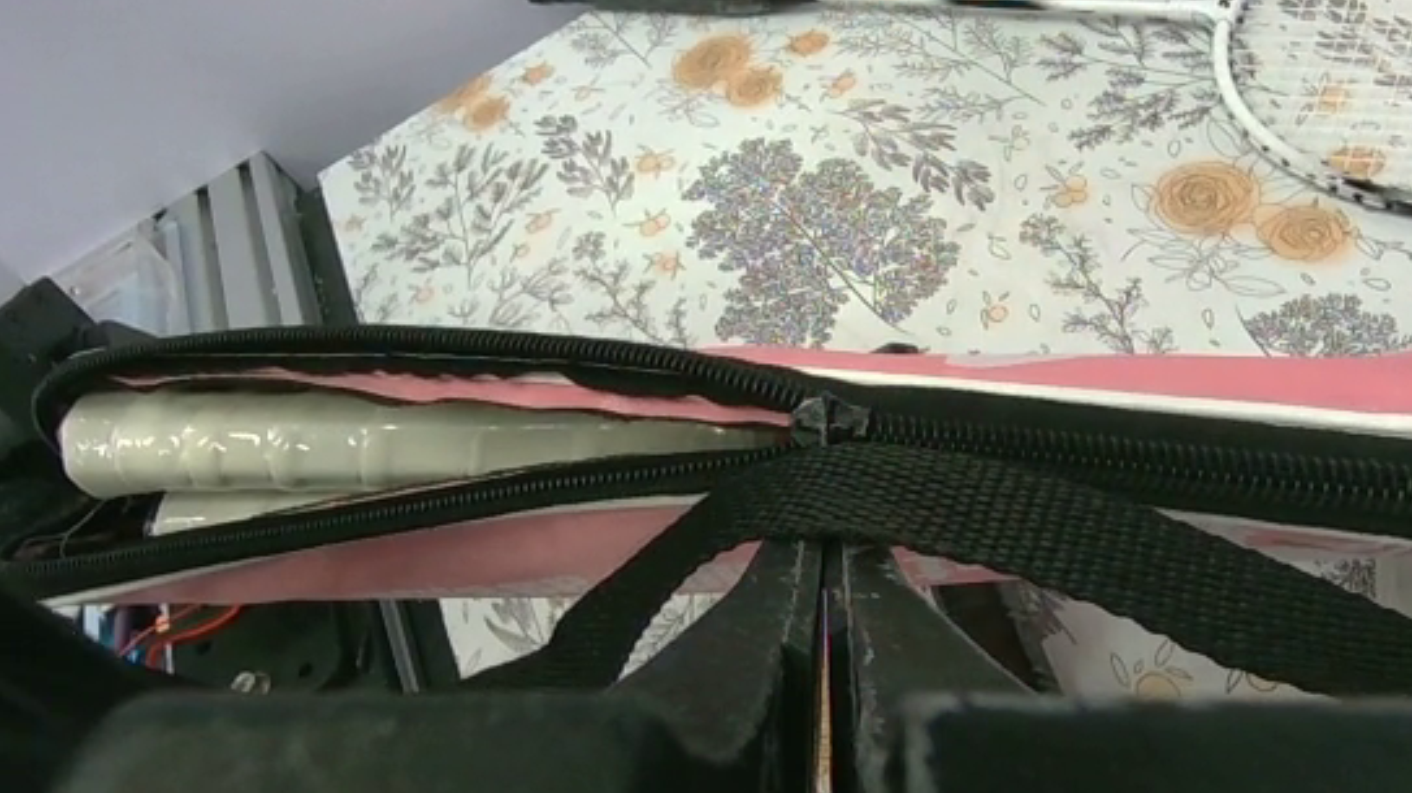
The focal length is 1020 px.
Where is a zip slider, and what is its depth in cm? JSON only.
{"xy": [823, 417], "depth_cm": 14.2}
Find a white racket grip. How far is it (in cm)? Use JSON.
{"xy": [378, 440], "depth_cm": 17.9}
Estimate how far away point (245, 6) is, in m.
0.580
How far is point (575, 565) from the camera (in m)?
0.183
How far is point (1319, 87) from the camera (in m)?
0.410
